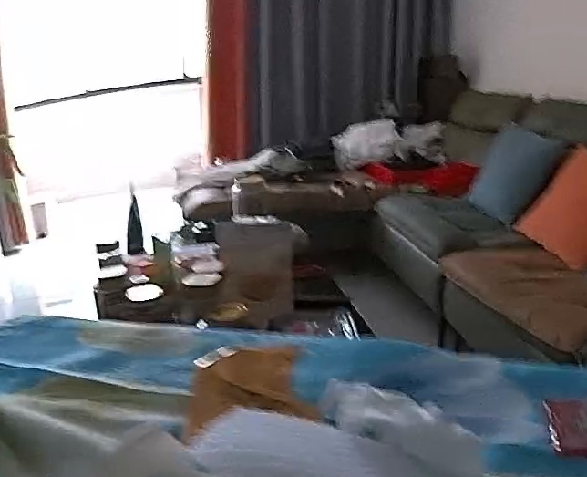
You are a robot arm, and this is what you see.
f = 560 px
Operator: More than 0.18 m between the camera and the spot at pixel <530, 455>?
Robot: yes
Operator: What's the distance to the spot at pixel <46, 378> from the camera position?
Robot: 0.36 m
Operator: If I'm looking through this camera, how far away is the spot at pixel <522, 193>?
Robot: 1.94 m
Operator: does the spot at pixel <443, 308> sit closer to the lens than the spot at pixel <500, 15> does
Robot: yes
